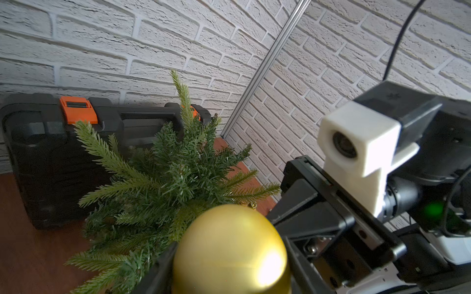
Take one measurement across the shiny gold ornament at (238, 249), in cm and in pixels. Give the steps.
Real size ≈ 5.2 cm
Endpoints: (177, 249), (285, 249)
Apparent size = 285 - 177 = 108 px
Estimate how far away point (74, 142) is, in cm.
24.4
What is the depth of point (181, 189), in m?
0.165
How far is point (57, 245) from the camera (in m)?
0.342
